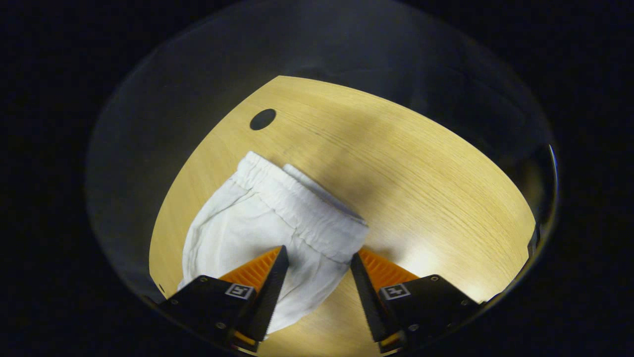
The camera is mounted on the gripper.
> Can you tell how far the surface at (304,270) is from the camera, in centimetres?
~13.5 centimetres
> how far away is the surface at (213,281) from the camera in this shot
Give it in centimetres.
~5.9 centimetres
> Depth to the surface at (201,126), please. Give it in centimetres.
~25.5 centimetres
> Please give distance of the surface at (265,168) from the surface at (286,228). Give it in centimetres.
~8.2 centimetres
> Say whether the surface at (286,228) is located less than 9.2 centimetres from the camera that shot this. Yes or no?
no
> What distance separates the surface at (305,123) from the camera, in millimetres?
~216 millimetres
